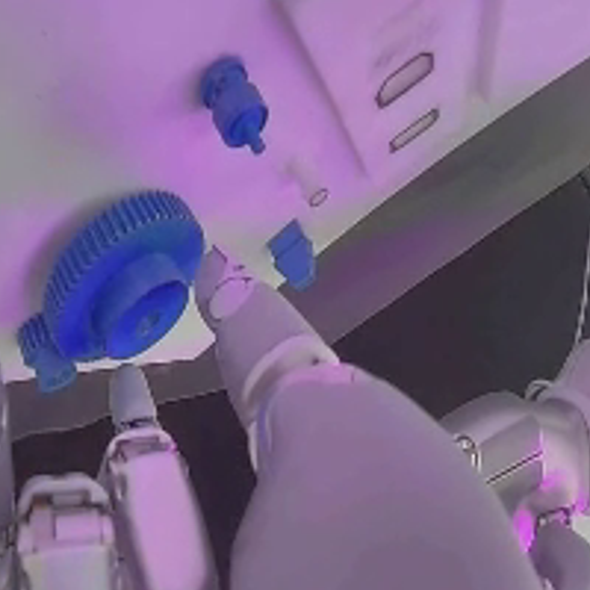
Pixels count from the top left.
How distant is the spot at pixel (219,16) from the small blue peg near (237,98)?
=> 18 millimeters.
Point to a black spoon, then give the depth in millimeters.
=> I don't see any black spoon in this image.
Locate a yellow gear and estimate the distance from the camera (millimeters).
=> I can't see the yellow gear here.
